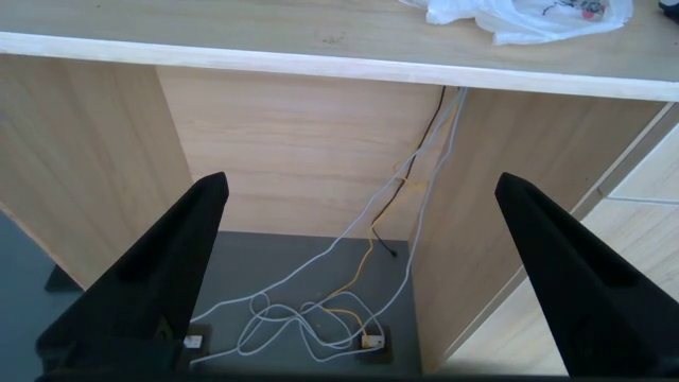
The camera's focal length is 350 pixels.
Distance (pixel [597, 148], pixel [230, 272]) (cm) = 116
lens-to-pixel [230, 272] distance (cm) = 129
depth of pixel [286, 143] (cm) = 106
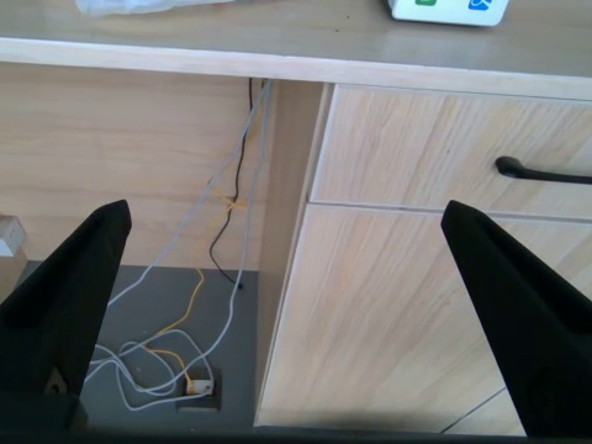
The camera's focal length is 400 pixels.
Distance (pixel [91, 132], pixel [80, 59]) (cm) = 74
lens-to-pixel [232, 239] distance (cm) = 127
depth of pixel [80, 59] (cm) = 32
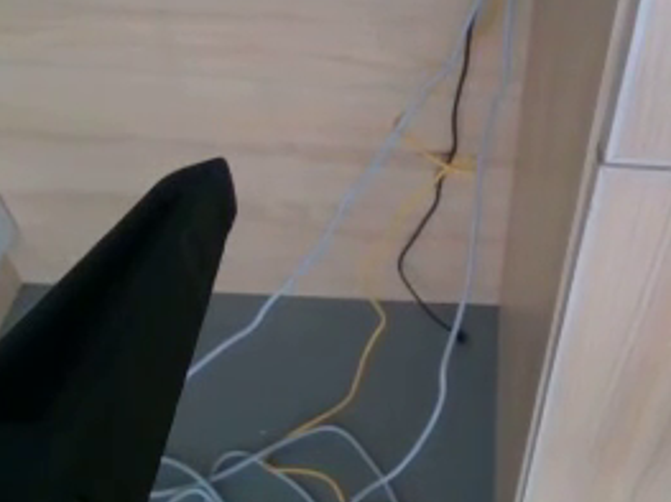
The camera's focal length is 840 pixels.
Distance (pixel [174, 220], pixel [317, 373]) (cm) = 126
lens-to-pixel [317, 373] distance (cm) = 136
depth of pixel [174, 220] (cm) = 11
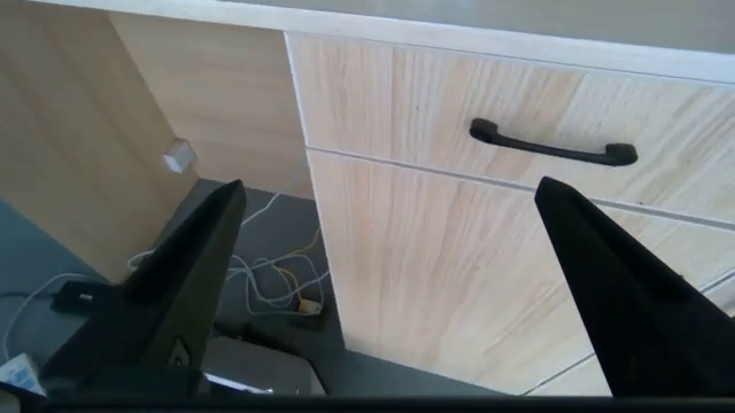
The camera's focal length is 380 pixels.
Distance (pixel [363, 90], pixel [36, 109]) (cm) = 96
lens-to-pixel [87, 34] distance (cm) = 98
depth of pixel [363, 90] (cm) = 37
